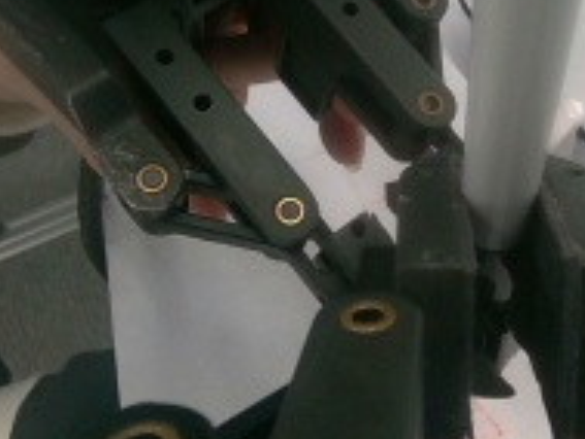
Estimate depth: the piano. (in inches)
Not found
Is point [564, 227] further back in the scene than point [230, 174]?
No
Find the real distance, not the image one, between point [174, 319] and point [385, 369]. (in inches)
8.7
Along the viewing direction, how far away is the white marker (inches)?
2.3
